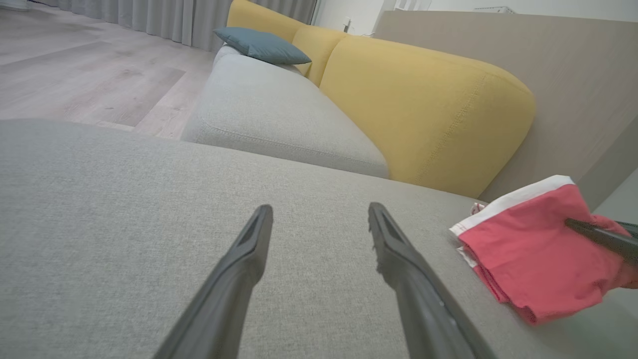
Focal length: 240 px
Operator: Order the surface at <494, 126> and the surface at <489, 14> by distance to the camera: which is closest? Use a full sentence.
Robot: Of the surface at <494, 126> and the surface at <489, 14>, the one in front from the camera's view is the surface at <494, 126>.
Operator: Is the surface at <183, 132> or is the surface at <266, 319> the farther one from the camera? Use a full sentence.
Robot: Seen from the camera, of the surface at <183, 132> and the surface at <266, 319> the further one is the surface at <183, 132>.
Operator: What's the range from the camera to the surface at <331, 294> (inches)? Roughly is fine. Tell me briefly.
Robot: The depth of the surface at <331, 294> is 8 inches.
Operator: So how far is the surface at <183, 132> from the surface at <331, 294> (inches)? Roughly is fine. Use a full sentence.
Robot: The vector from the surface at <183, 132> to the surface at <331, 294> has a length of 21 inches.
Operator: Checking: how far is the surface at <494, 126> from the surface at <316, 71> (inches)? Roughly is fine. Use a full sentence.
Robot: The real-world distance between the surface at <494, 126> and the surface at <316, 71> is approximately 50 inches.
Operator: Could you tell me how far apart the surface at <489, 14> and the surface at <157, 327> really are (inches)? Roughly is fine. Use a full sentence.
Robot: Measured point to point, the surface at <489, 14> and the surface at <157, 327> are 51 inches apart.
Operator: the depth at the surface at <157, 327> (inches)? Roughly is fine. Use a full sentence.
Robot: Relative to the camera, the surface at <157, 327> sits at a depth of 6 inches.
